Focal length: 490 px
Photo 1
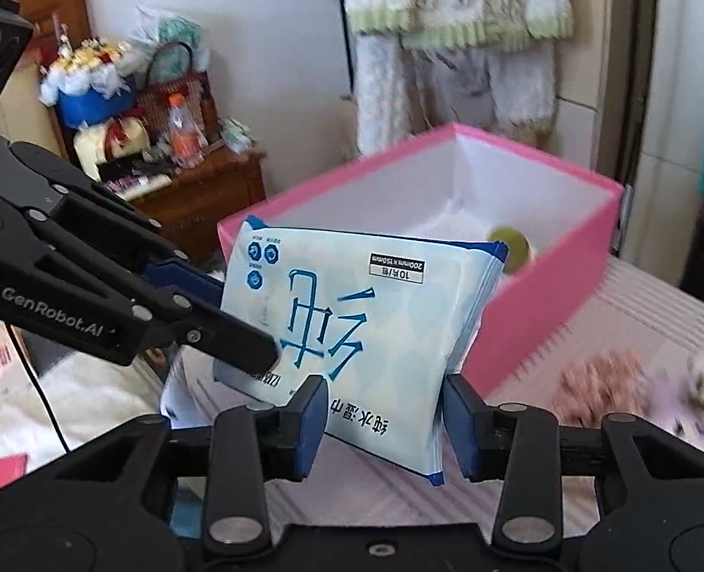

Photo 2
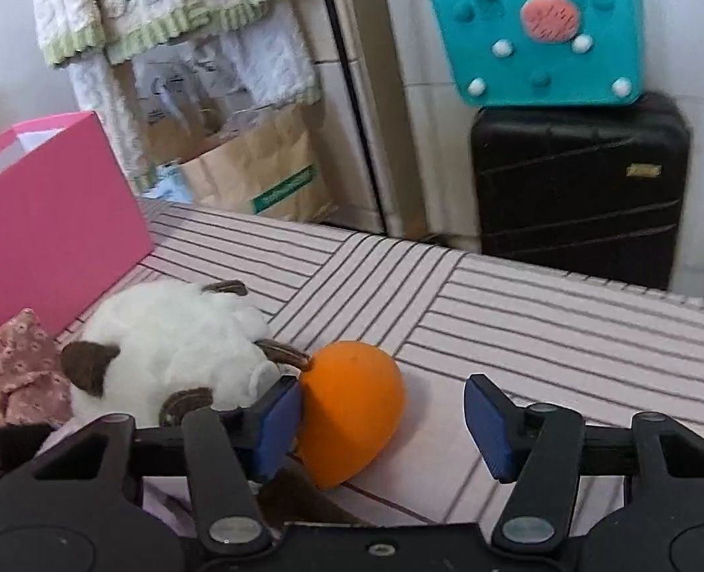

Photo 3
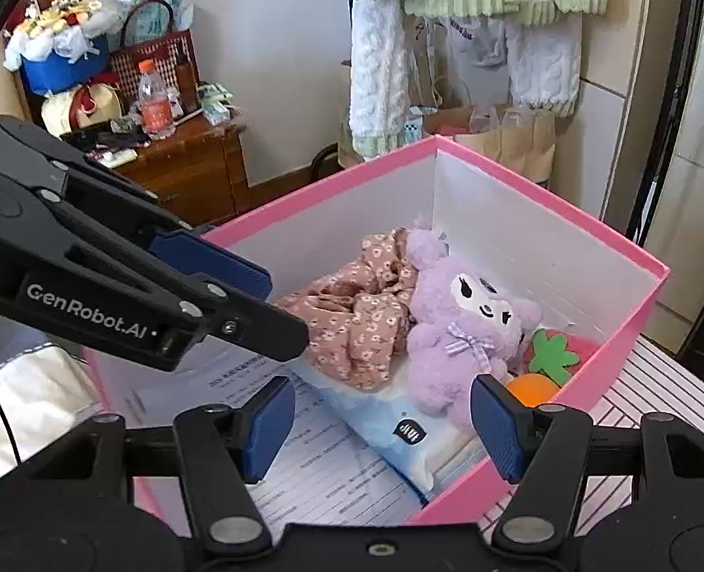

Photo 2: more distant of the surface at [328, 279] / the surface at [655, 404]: surface at [328, 279]
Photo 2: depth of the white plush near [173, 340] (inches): 5.6
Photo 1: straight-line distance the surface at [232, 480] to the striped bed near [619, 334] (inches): 16.4
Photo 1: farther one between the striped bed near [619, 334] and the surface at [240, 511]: striped bed near [619, 334]
